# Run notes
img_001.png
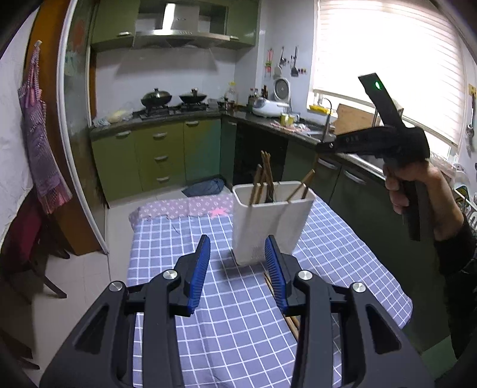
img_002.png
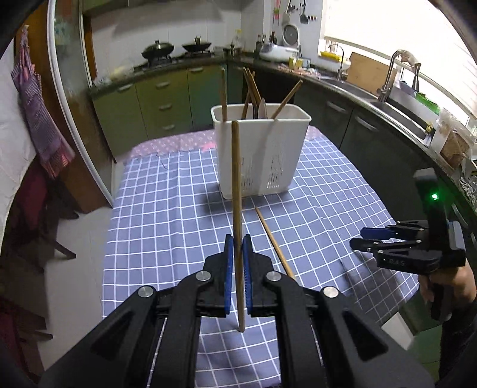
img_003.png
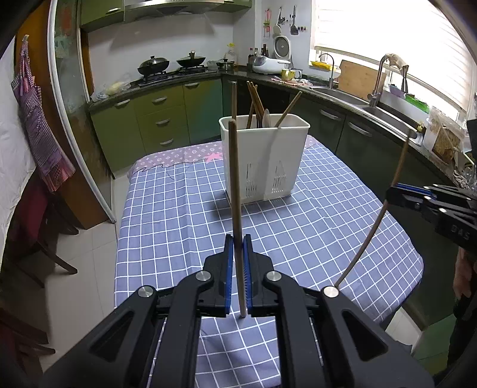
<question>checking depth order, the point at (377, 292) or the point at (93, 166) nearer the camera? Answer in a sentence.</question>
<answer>Looking at the point at (377, 292) and the point at (93, 166), the camera sits closer to the point at (377, 292).</answer>
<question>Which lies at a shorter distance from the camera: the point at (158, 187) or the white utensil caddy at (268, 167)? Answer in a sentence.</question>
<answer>Checking the point at (158, 187) against the white utensil caddy at (268, 167), the one with less depth is the white utensil caddy at (268, 167).</answer>
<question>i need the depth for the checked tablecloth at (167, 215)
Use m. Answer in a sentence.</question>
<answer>The range from the camera to the checked tablecloth at (167, 215) is 0.343 metres.</answer>
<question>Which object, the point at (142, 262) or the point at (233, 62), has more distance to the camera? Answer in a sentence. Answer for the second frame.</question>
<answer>Given the point at (142, 262) and the point at (233, 62), the farther one from the lens is the point at (233, 62).</answer>
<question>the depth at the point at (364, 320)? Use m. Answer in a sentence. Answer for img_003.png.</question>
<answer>The image puts the point at (364, 320) at a depth of 0.044 metres.</answer>
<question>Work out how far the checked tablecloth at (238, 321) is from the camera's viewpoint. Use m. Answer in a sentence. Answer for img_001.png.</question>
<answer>The checked tablecloth at (238, 321) is at a depth of 0.259 metres.</answer>
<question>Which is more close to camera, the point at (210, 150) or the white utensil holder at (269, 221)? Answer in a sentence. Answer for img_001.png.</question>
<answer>Of the two, the point at (210, 150) and the white utensil holder at (269, 221), the one nearest the camera is the white utensil holder at (269, 221).</answer>
